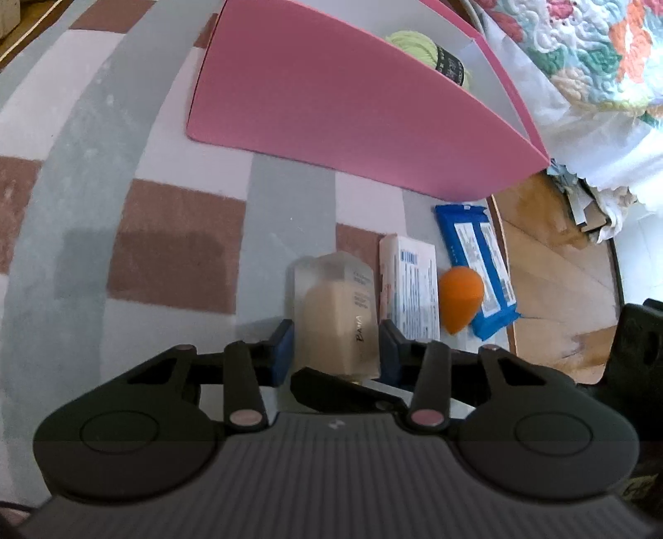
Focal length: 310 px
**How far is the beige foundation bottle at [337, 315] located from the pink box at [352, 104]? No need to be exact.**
It comes to 4 inches.

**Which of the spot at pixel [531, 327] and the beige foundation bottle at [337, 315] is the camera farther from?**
The spot at pixel [531, 327] is deeper.

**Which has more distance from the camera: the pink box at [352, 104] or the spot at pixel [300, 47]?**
The more distant is the pink box at [352, 104].

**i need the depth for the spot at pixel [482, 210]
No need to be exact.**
12 inches from the camera.

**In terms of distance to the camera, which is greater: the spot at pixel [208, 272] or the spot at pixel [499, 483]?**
The spot at pixel [208, 272] is further away.

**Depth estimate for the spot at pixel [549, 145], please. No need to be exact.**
About 20 inches.

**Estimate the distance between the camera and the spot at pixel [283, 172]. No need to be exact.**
The camera is 8 inches from the spot at pixel [283, 172].

